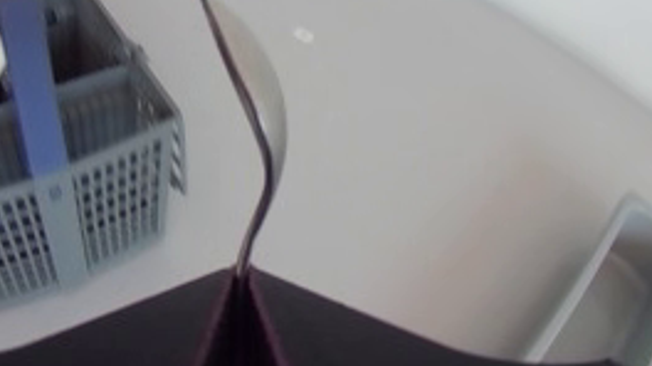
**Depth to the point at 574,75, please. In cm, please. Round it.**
63 cm

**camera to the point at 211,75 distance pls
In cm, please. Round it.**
48 cm

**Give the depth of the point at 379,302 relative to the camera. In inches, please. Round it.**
15 in

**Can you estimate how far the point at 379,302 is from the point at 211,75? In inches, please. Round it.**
10 in

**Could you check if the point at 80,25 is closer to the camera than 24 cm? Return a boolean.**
false

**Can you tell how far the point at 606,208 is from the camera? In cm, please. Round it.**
50 cm

